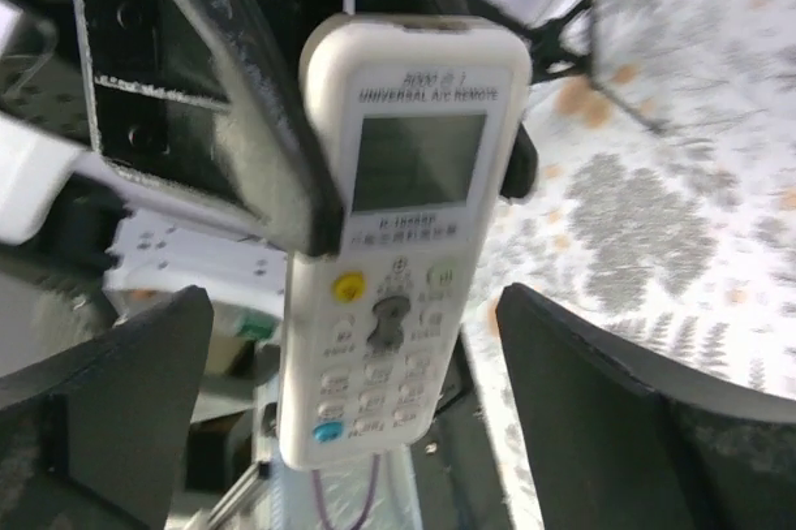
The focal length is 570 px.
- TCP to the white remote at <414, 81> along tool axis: 10 millimeters
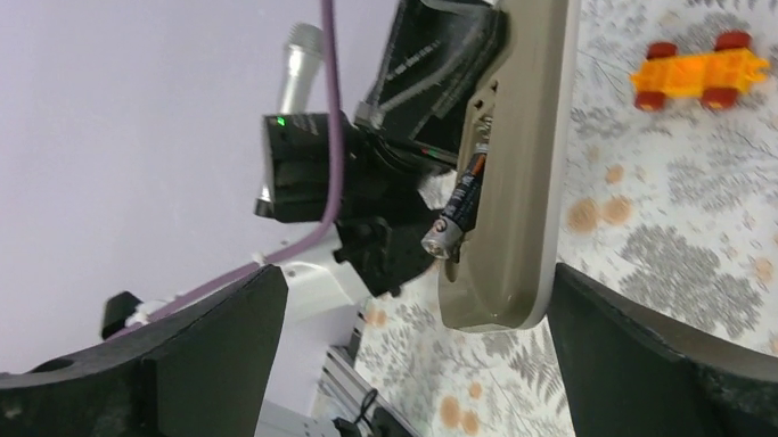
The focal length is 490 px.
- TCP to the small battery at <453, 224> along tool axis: 15 millimeters
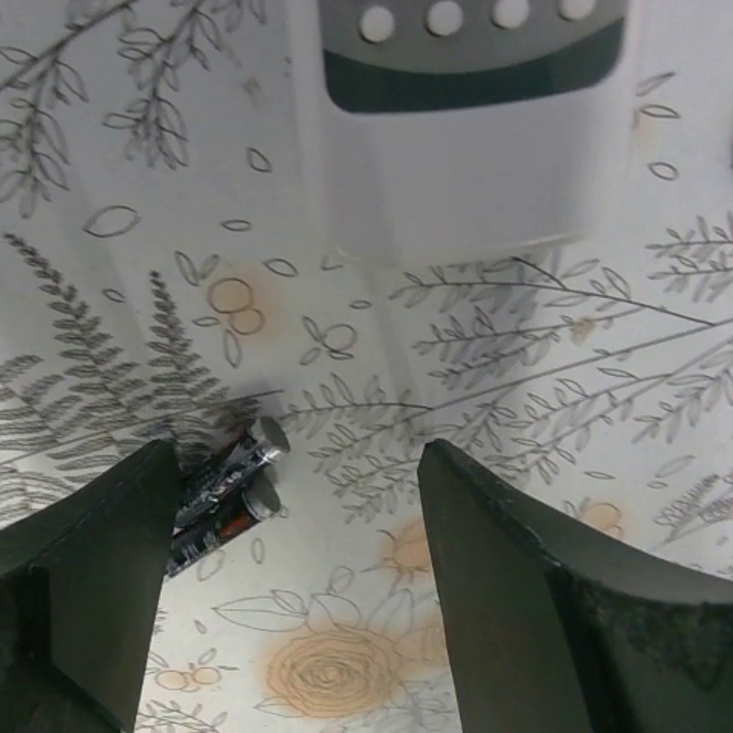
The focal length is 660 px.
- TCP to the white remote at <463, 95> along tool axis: 16 millimeters
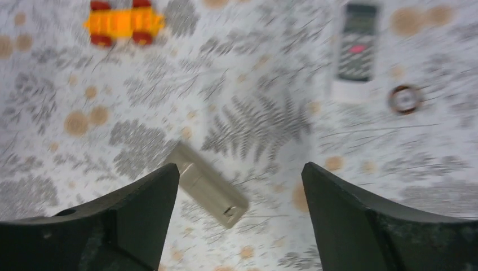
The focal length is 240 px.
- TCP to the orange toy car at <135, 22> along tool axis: 260 millimeters
